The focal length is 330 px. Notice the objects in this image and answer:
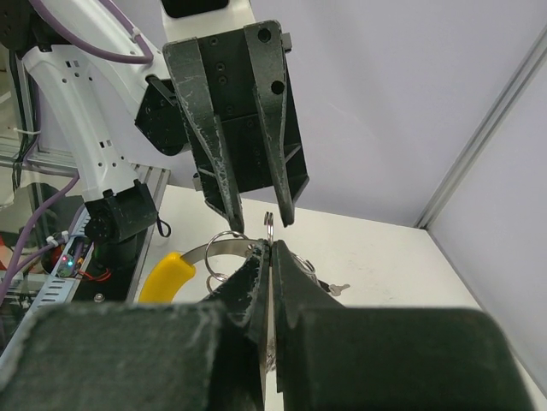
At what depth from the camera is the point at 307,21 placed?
2.097 feet

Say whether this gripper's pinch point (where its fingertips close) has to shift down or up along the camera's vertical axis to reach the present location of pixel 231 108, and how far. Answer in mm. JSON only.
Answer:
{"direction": "up", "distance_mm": 81}

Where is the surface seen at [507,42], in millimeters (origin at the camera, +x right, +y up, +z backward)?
(492, 350, -697)

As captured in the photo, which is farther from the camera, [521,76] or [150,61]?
[521,76]

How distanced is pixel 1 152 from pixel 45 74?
0.41 meters

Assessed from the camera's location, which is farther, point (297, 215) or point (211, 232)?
point (297, 215)

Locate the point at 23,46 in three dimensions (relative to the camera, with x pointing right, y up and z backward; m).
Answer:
(-0.295, 0.189, -0.387)

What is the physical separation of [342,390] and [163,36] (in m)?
0.72

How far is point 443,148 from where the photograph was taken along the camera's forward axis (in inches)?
32.97

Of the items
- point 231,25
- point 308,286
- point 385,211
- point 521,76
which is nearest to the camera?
point 308,286

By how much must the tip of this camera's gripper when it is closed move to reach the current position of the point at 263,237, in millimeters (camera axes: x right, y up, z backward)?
(-22, -45, -553)

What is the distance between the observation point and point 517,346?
2.155 feet

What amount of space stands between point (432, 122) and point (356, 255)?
1.213 feet

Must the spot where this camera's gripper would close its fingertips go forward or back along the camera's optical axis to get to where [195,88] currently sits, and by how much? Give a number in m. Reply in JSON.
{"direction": "forward", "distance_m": 0.042}

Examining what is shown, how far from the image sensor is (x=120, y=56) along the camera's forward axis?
1.084 feet

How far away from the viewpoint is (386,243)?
0.82m

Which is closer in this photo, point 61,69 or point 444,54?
point 61,69

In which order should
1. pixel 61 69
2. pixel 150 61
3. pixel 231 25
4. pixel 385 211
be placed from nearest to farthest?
pixel 231 25, pixel 150 61, pixel 61 69, pixel 385 211

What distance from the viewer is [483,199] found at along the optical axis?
0.79 meters

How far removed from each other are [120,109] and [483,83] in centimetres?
80.7

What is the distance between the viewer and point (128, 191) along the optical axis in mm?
467

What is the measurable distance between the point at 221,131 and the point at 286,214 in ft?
0.21

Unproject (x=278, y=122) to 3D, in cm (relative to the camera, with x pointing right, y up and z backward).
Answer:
(0.2, 4.7, -18.4)

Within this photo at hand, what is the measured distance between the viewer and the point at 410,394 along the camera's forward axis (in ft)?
0.10

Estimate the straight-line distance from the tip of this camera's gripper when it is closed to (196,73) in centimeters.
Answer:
11.4

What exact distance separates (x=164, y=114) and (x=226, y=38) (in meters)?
0.14

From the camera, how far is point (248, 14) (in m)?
0.21
